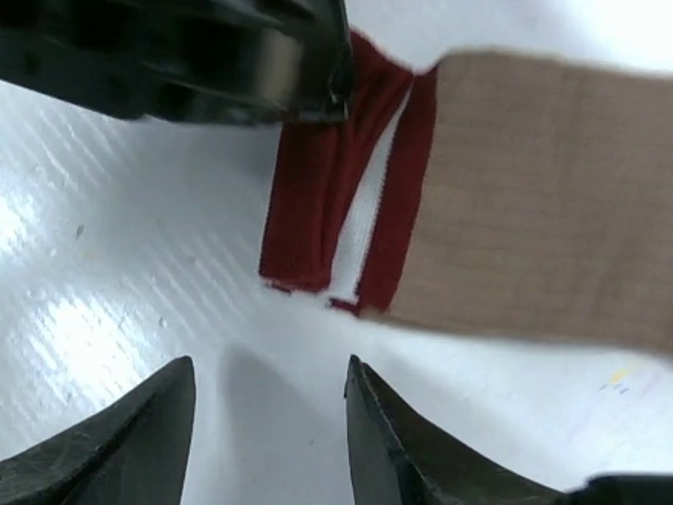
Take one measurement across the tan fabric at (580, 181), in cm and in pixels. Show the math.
Physical size ≈ 8.2 cm
Edges: (577, 341), (583, 68)
Size in the image = sqrt((583 - 577)^2 + (341 - 68)^2) = 273 px
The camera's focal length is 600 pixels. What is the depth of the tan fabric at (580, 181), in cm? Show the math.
Distance from the camera = focal length * physical size / size in the image = 600 * 8.2 / 273 = 18.0 cm
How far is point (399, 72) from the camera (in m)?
0.17
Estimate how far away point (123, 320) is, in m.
0.18
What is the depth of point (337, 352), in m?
0.18
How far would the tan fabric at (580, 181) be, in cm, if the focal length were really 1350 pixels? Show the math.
Distance from the camera = focal length * physical size / size in the image = 1350 * 8.2 / 273 = 40.5 cm
